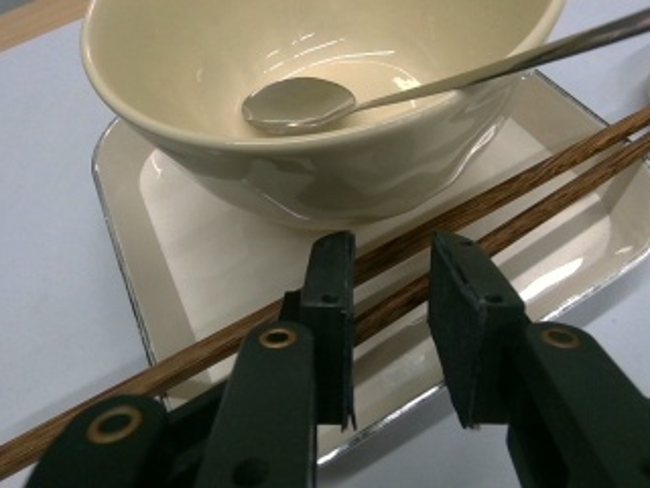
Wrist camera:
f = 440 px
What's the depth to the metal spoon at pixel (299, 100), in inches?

6.3 inches or so.

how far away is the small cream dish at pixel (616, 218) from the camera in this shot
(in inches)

The camera is 5.1 inches from the small cream dish at pixel (616, 218).

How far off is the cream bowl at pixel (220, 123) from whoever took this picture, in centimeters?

The cream bowl at pixel (220, 123) sits about 15.5 centimeters away.

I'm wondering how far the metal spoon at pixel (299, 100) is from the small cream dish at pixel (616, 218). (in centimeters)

Somewhere around 11.1 centimeters.

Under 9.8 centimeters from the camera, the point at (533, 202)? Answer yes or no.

No.

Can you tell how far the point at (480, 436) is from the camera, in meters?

The camera is 0.112 meters from the point at (480, 436).

